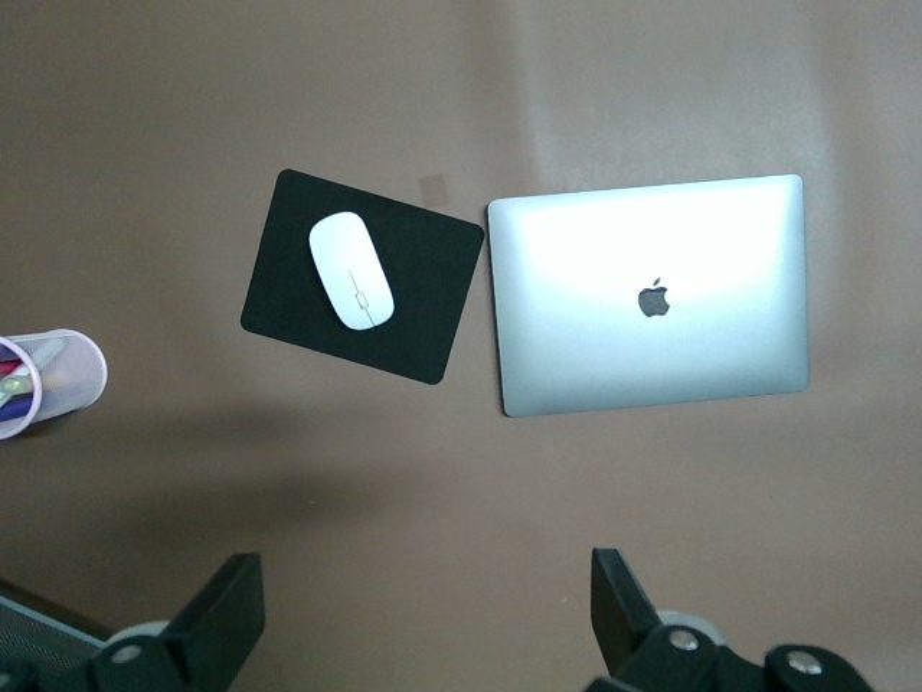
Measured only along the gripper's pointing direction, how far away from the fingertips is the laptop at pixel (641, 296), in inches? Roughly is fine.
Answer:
15 inches
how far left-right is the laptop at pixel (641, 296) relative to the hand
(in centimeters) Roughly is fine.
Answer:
right 18 centimeters
